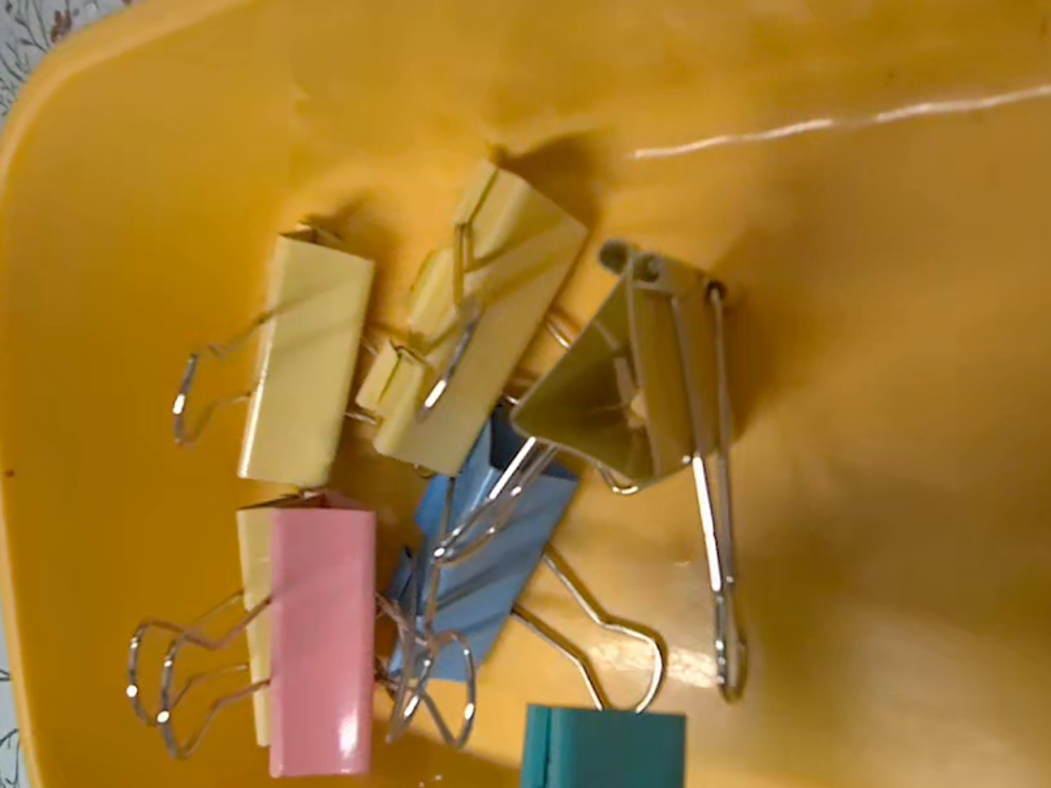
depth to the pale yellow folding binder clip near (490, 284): 15.8 cm
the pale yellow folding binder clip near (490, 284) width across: 2.5 cm
